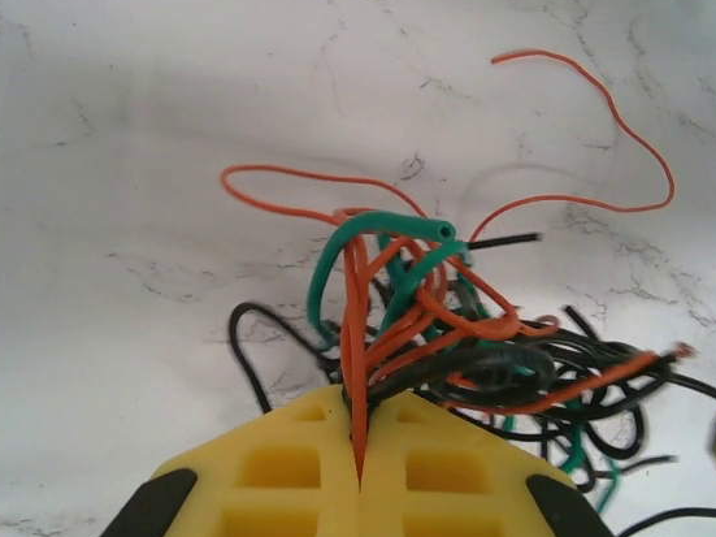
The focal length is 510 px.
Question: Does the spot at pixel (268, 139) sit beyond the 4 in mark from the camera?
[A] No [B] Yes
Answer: [B]

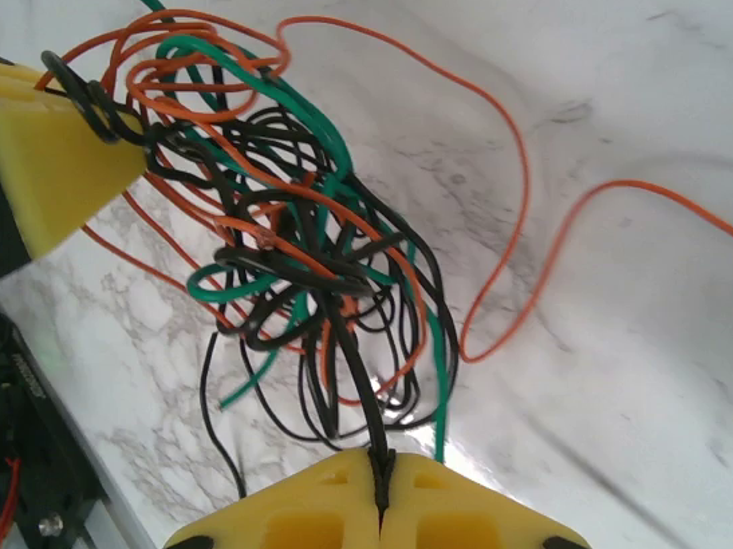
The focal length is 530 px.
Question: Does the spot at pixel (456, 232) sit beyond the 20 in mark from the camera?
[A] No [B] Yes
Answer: [A]

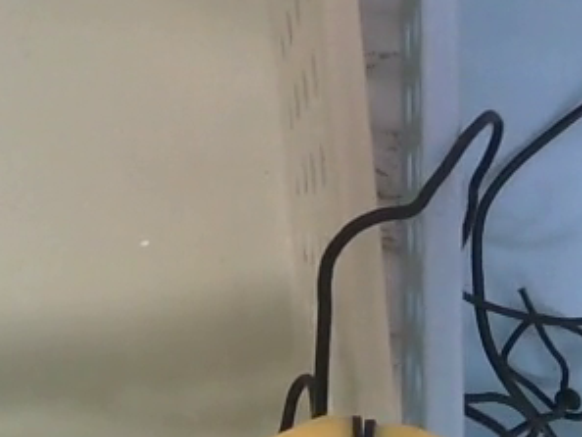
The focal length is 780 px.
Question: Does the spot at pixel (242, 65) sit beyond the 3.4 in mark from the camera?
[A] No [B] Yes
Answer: [B]

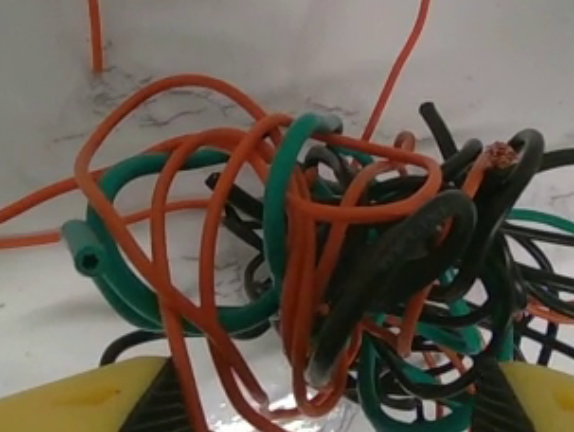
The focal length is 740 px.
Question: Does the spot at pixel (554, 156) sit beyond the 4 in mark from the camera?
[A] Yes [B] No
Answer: [A]

